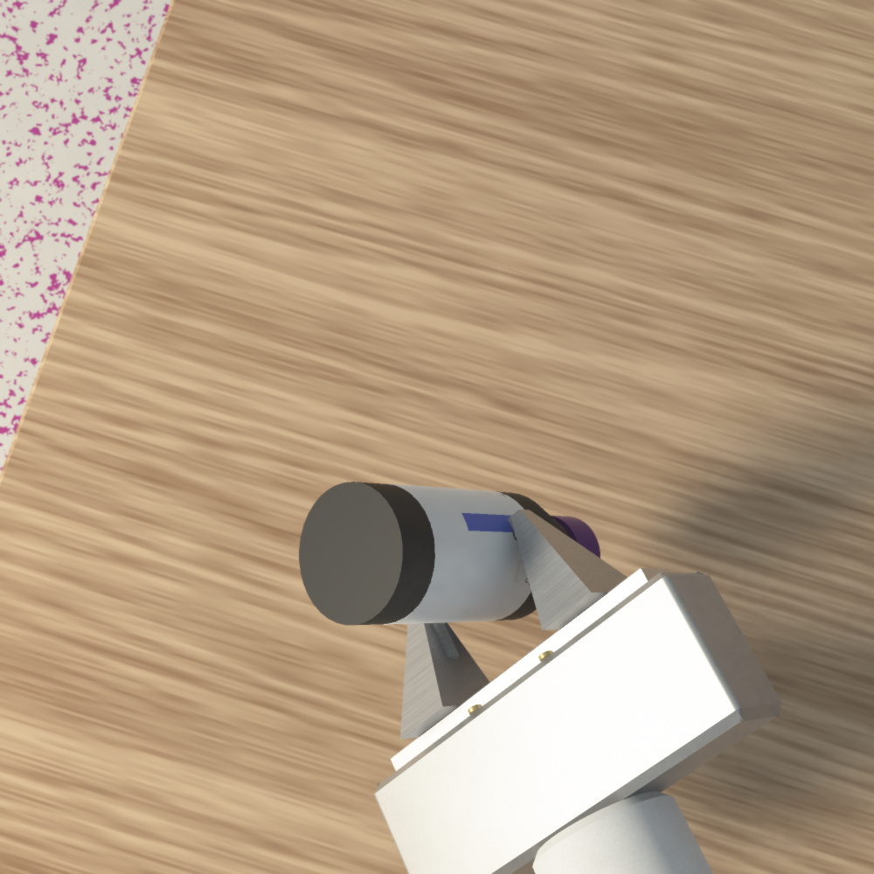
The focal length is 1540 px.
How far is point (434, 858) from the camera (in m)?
0.50
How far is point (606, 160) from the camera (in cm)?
63.3
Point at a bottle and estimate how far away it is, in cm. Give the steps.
Pixel: (420, 554)
Edges: (449, 488), (449, 621)
Size in the image = 621 - 488 = 133 px
Real size ≈ 4.3 cm
Distance = focal length × real size / size in the image = 1540 × 4.3 / 133 = 49.8 cm
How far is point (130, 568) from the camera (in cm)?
60.0
